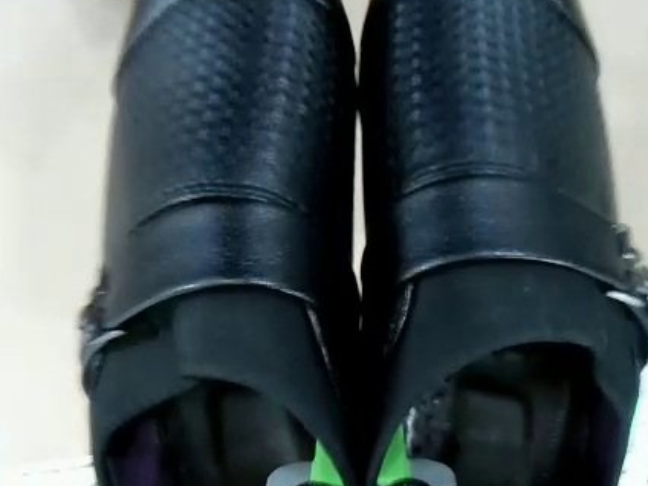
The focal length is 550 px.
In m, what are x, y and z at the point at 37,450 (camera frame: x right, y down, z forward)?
(-0.272, 0.187, 0.446)

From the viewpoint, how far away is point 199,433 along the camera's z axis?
0.13 meters

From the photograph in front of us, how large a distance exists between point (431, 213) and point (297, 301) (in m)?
0.04

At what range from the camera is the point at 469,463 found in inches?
5.36

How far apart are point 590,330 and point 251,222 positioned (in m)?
0.08

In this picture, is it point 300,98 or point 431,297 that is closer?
point 431,297

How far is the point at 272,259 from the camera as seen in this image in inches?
4.84

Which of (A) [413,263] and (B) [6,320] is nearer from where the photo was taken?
(A) [413,263]

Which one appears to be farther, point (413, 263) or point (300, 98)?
point (300, 98)

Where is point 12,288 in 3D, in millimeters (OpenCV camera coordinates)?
(-263, 34, 416)

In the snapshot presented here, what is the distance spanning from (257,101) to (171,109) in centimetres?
2.3

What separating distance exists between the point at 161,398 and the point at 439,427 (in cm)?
7.2

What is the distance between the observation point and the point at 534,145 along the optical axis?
130 millimetres

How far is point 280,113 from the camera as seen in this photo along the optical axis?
0.463 ft

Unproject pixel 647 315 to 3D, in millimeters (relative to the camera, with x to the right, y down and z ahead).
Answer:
(81, 17, 123)

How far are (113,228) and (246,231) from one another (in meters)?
0.04

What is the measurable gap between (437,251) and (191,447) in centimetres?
7.8

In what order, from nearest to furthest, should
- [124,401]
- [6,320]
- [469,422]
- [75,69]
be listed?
1. [124,401]
2. [469,422]
3. [75,69]
4. [6,320]

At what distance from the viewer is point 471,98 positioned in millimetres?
135

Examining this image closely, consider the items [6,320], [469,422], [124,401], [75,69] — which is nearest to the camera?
[124,401]

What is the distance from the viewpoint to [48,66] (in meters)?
0.38

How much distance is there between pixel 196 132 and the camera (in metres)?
0.14

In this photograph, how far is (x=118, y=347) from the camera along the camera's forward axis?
12.1 centimetres
